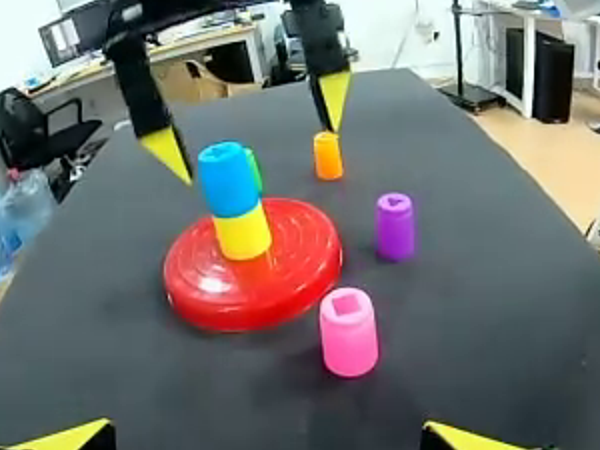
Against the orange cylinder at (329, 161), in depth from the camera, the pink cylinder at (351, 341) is closer.
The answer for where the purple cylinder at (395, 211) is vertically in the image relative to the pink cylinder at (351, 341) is up.
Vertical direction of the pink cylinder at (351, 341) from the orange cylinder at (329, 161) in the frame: down
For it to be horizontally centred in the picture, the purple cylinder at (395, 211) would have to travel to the left.
